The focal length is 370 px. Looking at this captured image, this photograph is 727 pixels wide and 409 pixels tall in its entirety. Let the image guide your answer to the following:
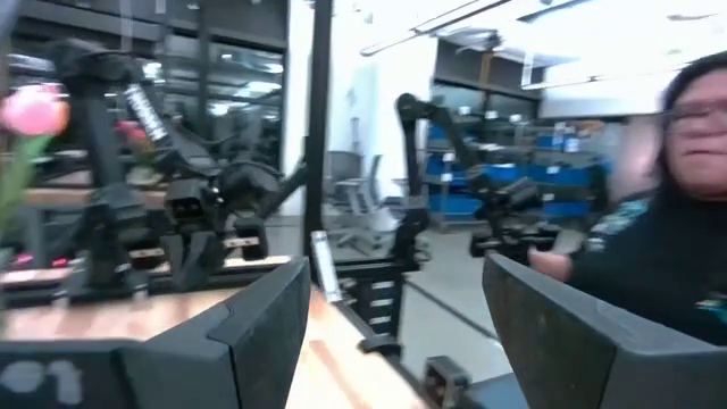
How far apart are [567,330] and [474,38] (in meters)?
5.71

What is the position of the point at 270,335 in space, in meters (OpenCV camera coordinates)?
(-0.019, 0.025, 0.073)

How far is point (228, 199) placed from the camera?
0.55 meters

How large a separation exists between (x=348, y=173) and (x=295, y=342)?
13.853ft

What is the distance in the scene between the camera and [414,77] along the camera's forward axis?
14.837 ft

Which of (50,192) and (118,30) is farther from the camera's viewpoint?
(118,30)

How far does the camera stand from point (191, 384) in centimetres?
4.6

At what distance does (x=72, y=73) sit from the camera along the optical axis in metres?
0.55

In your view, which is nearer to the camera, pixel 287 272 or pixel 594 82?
pixel 287 272

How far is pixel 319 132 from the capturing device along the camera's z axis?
28.44 inches

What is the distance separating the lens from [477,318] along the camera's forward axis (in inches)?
102.31

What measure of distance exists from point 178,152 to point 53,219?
1680 millimetres

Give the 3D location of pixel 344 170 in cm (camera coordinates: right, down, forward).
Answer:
(-24.5, -42.8, 427.5)

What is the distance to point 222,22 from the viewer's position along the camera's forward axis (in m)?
4.31

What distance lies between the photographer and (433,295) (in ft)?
9.75

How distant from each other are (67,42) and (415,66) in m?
4.35

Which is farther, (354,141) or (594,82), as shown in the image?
(594,82)
